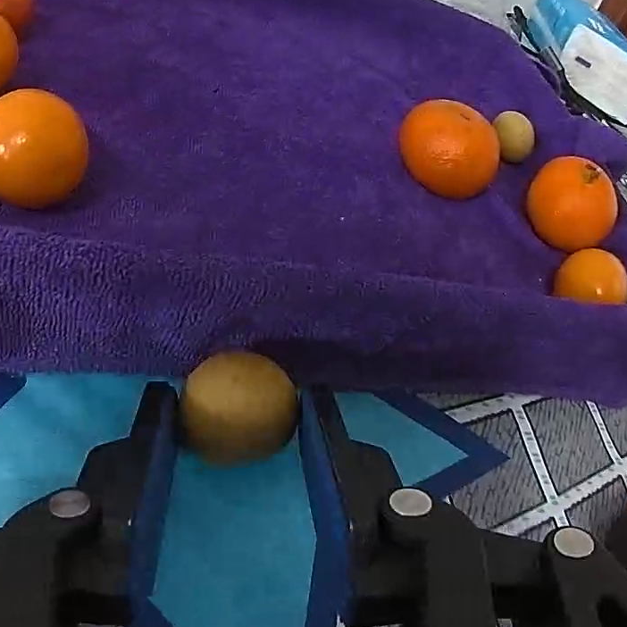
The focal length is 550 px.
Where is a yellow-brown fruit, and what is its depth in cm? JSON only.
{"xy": [238, 406], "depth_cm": 11.1}
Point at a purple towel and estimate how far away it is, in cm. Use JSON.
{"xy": [246, 138], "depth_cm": 19.1}
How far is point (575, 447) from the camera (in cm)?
15.6
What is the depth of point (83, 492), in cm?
8.1
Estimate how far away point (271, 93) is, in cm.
21.5
